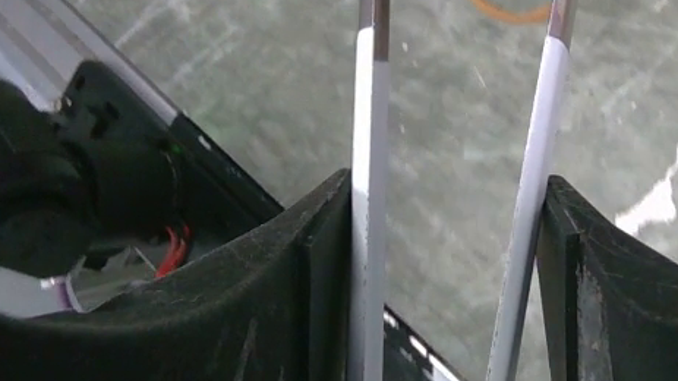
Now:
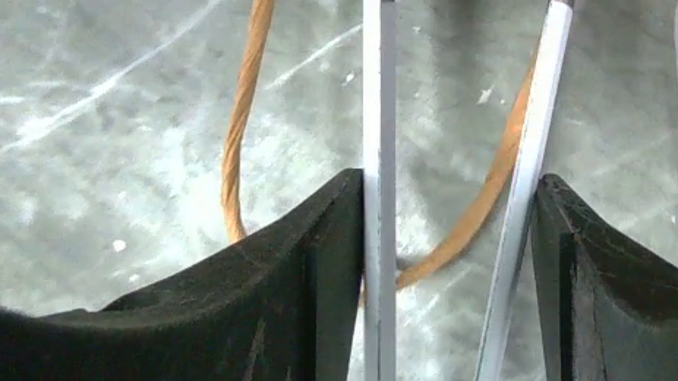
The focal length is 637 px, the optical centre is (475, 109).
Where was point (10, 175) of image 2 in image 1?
[340, 20]
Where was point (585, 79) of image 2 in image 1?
out of view
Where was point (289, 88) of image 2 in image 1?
out of view
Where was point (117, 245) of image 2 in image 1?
[404, 46]
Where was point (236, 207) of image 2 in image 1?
[472, 11]
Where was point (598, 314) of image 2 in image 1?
on the gripper
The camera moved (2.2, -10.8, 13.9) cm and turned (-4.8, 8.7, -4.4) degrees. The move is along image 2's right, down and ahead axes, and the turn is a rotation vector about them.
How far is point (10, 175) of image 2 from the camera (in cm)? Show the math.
In image 1: (340, 20)
Lens distortion: small
Corrected for the turn = (340, 20) rotated by (4.8, -8.7, 4.4) degrees = (242, -55)
Parallax in x = 242 − 10 = 232 px
Pixels from centre = 242 − 475 = -233 px
Depth = (focal length × move right − pixels from centre × move ahead) ÷ parallax = (637 × 2.2 − (-233) × 13.9) ÷ 232 = (1401.4 − (-3238.7)) ÷ 232 = 4640.1 ÷ 232 = 20.0 cm
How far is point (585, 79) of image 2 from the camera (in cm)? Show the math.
In image 1: out of view, so can't triangulate
Depth ≈ 16.3 cm
